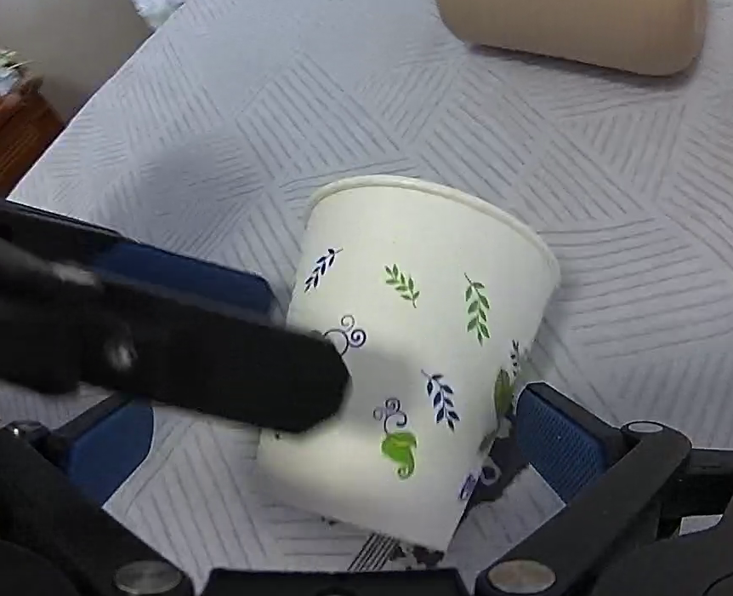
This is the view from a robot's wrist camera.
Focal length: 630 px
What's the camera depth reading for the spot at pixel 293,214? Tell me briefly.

24.6cm, roughly.

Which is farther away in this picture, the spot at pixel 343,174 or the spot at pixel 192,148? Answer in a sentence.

The spot at pixel 192,148 is further.

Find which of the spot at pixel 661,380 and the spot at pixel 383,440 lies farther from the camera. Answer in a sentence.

The spot at pixel 661,380 is the farther one.

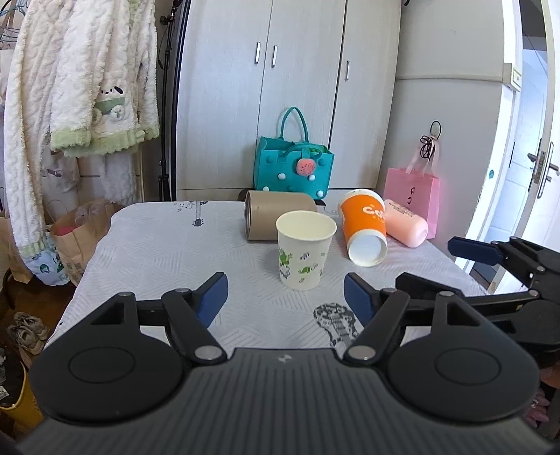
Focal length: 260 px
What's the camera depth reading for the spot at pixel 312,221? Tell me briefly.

30.8cm, roughly.

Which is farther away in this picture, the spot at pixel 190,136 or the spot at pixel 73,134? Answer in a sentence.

The spot at pixel 190,136 is further.

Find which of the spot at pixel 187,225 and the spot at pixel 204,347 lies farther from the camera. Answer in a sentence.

The spot at pixel 187,225 is the farther one.

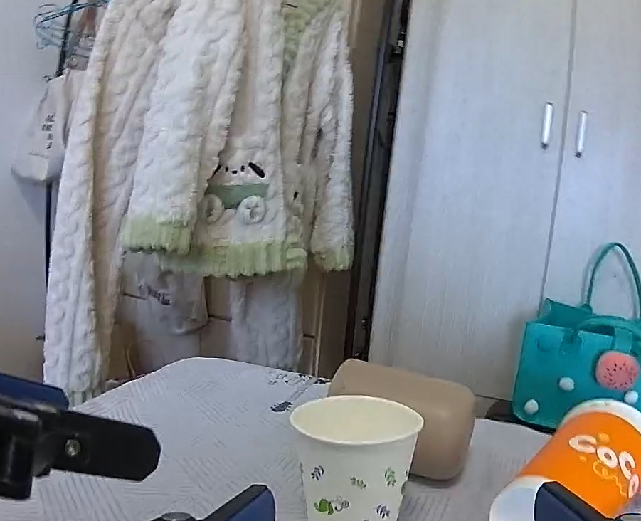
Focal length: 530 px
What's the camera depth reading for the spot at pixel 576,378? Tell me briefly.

80.2cm, roughly.

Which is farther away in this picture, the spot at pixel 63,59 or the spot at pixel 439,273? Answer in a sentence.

The spot at pixel 63,59 is further.

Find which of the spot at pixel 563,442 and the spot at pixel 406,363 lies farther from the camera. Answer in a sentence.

The spot at pixel 406,363 is the farther one.

